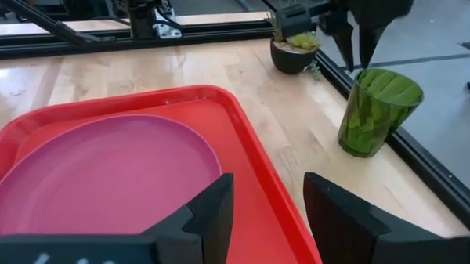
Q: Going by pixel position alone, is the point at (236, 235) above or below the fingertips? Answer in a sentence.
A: The point at (236, 235) appears below the fingertips in the image.
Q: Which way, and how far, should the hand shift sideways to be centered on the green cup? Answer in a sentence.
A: In the left-right direction, the green cup is displaced from the claw by 16.0 cm right.
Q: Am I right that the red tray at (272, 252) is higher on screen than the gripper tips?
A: No.
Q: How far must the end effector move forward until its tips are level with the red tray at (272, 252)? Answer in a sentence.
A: Along the tool axis, the red tray sits beyond the tool tip by 12.6 cm.
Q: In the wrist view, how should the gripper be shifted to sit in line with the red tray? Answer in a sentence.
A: In the wrist camera view, aligning the jaws with the red tray takes a move of 2.2 cm right and 16.4 cm down.
